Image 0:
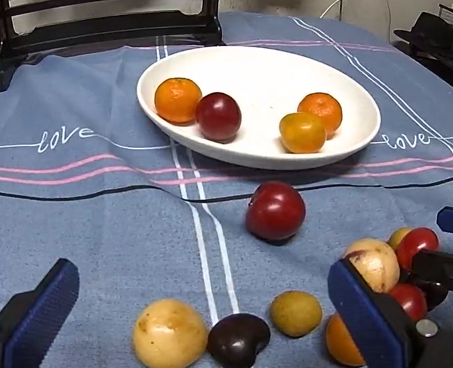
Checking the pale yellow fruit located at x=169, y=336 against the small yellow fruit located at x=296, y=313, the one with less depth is the pale yellow fruit.
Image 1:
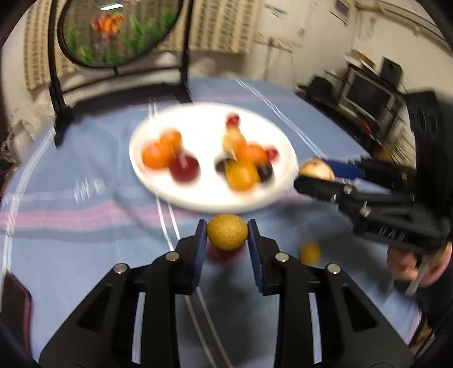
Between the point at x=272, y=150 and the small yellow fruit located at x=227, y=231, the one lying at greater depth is the point at x=272, y=150.
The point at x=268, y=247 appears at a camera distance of 89 mm.
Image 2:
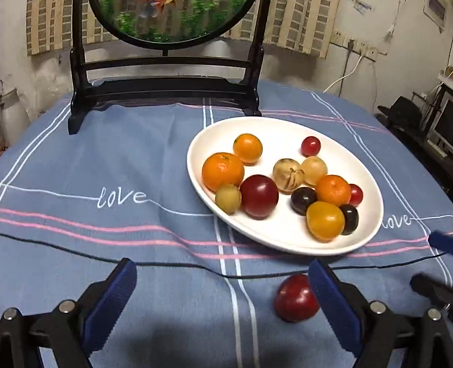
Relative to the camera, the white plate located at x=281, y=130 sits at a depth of 355 mm.
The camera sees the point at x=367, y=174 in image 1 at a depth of 133 mm.
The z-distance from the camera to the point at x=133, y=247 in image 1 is 155 mm.
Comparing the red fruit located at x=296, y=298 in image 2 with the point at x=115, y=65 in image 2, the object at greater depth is the point at x=115, y=65 in image 2.
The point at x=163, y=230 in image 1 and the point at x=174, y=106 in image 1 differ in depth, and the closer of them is the point at x=163, y=230 in image 1.
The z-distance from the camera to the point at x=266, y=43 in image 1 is 866 mm.
